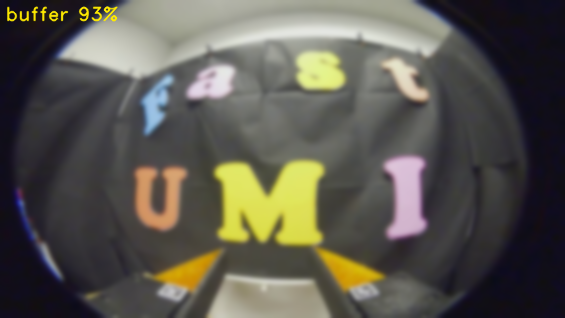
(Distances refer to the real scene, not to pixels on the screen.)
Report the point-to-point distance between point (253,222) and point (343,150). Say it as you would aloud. thirty-nine centimetres
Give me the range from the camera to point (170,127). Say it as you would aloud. sixty-two centimetres
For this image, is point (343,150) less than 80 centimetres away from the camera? yes
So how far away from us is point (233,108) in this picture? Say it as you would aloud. fifty-nine centimetres
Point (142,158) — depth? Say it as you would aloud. sixty-one centimetres
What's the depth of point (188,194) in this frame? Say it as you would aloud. fifty-five centimetres
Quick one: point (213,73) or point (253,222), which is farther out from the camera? point (213,73)
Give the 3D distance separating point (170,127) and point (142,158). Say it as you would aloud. twenty-three centimetres
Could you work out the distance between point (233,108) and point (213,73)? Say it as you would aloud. thirty centimetres
